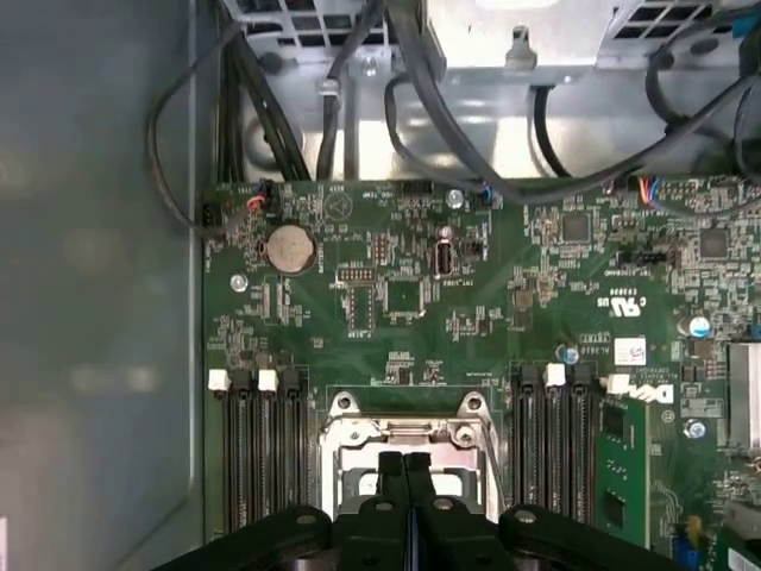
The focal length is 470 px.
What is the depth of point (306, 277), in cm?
20.6
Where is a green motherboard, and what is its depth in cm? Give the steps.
Location: (590, 312)
Endpoints: (207, 374), (729, 374)
Span in the image = 729 − 207 = 522 px
Real span ≈ 21.8 cm
Distance from the camera = focal length × real span ÷ span in the image = 470 × 21.8 ÷ 522 = 19.6 cm
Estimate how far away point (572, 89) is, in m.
0.216
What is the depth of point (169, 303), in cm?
18.3
